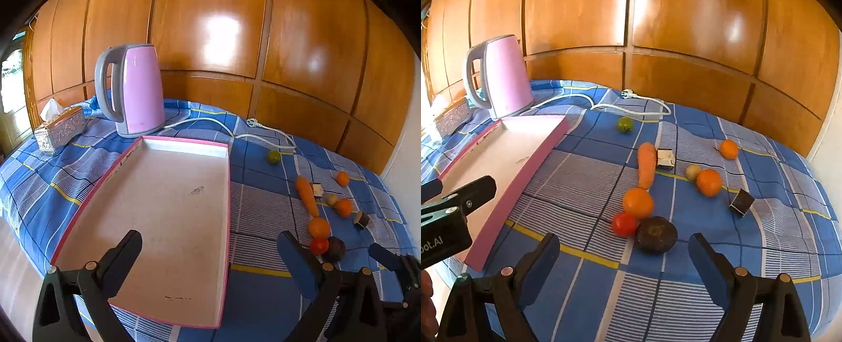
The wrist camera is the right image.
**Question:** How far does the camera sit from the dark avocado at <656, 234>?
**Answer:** 16.3 cm

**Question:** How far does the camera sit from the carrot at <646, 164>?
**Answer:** 24.9 cm

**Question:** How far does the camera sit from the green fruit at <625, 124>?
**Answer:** 33.3 cm

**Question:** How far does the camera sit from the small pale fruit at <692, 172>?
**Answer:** 25.2 cm

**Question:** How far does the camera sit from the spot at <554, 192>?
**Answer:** 21.3 cm

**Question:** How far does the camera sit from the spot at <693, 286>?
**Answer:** 13.7 cm

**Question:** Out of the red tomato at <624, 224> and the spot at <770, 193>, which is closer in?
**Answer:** the red tomato at <624, 224>

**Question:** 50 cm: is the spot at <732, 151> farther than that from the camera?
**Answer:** nope

